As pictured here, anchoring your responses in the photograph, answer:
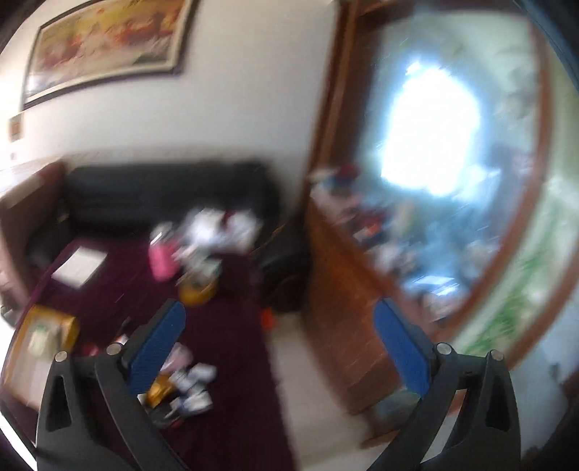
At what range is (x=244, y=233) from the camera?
1295mm

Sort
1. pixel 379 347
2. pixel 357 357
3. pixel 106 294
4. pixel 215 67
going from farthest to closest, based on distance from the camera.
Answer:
pixel 215 67
pixel 357 357
pixel 379 347
pixel 106 294

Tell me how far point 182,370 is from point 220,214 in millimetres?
1161

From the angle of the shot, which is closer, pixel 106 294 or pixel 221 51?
pixel 106 294

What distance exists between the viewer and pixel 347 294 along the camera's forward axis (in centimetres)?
106.0

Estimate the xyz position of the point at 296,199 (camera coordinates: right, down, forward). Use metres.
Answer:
(0.158, -0.352, 2.029)

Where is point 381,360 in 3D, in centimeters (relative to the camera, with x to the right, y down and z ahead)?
(44.7, 53.5, 79.4)

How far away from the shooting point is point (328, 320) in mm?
1229

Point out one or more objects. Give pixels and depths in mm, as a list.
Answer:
- yellow tape (197, 290): 619 mm
- pink bottle (161, 259): 638 mm

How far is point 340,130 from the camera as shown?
1290 millimetres

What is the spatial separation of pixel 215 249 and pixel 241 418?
630 millimetres

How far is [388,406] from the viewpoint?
92.3cm

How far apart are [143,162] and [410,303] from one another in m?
1.971

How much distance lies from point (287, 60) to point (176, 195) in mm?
1348

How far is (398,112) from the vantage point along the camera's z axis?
1.067m

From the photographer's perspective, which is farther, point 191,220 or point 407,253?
point 191,220

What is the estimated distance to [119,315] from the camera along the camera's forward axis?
509 mm

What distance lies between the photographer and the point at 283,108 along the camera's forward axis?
61.20 inches
